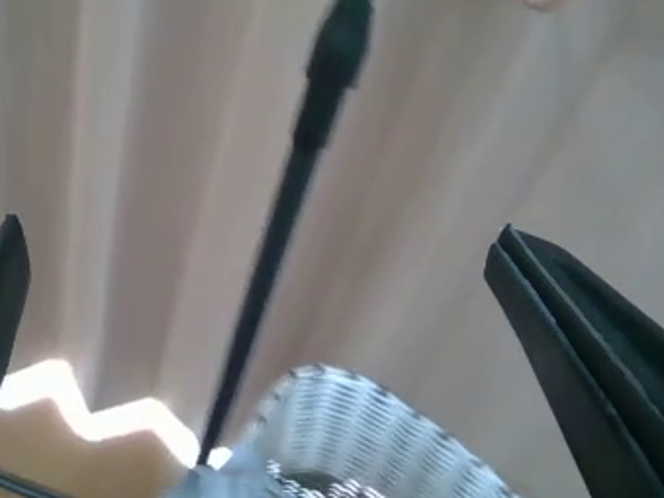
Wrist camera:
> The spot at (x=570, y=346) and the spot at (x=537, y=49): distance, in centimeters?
approx 61.4 centimeters
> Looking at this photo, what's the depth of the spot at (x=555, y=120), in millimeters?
748 millimeters from the camera.
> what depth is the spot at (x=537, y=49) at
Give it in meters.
Roughly 0.701 meters.
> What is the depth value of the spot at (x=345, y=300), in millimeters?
The camera is 899 millimeters from the spot at (x=345, y=300).
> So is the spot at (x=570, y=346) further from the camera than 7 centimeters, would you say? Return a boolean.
true
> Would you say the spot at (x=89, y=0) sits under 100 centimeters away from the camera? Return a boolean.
true
